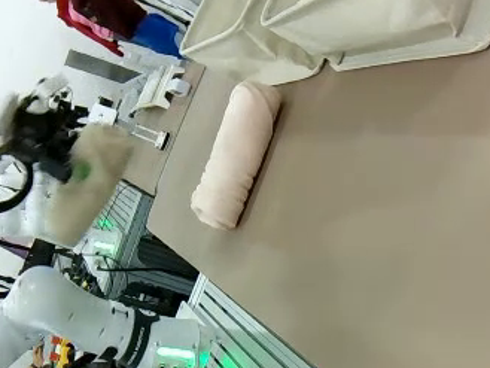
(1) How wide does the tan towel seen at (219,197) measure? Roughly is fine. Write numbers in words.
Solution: Seven centimetres.
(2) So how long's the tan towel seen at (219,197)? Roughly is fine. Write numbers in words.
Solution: Twenty-two centimetres.
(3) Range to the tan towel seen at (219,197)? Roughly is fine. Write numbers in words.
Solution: Seventy-four centimetres.
